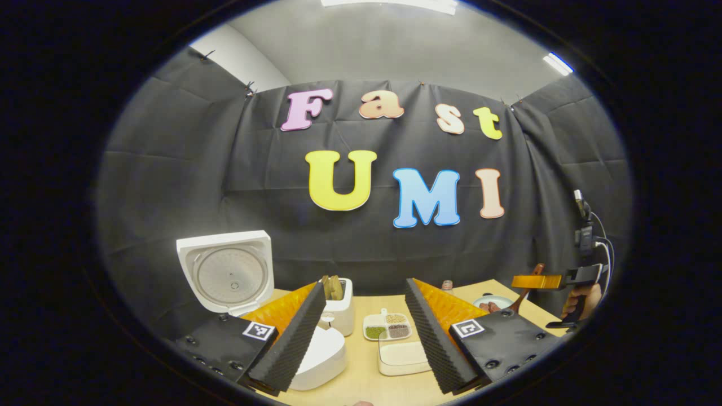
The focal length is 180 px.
Estimate the camera's range to the surface at (381, 231). Reply in plain English.
The surface at (381, 231) lies at roughly 863 mm from the camera.
quick q: the white toaster near (338, 307) under 640 mm from the cam? Reply YES or NO.
YES.
Camera-to-surface at (394, 295) range? Reply in plain English.
The distance between the camera and the surface at (394, 295) comes out to 856 mm.
How far are the white toaster near (338, 307) and the surface at (216, 180) from each other? Reply in plain English.
Measured point to point, the white toaster near (338, 307) and the surface at (216, 180) are 948 mm apart.
what is distance of the surface at (251, 112) to the camera
Reply in plain English.
From where the picture was taken, the surface at (251, 112) is about 885 mm away.
Seen from the camera, which is farther off, the surface at (447, 318) or the surface at (216, 180)? Reply in plain English.
Of the surface at (447, 318) and the surface at (216, 180), the camera is farther from the surface at (216, 180).
What's the distance from my viewpoint to the surface at (432, 187)? Reply in plain English.
The camera sees the surface at (432, 187) at a depth of 850 mm.
i need the depth for the surface at (254, 326)
Reply in plain English.
The camera sees the surface at (254, 326) at a depth of 61 mm.
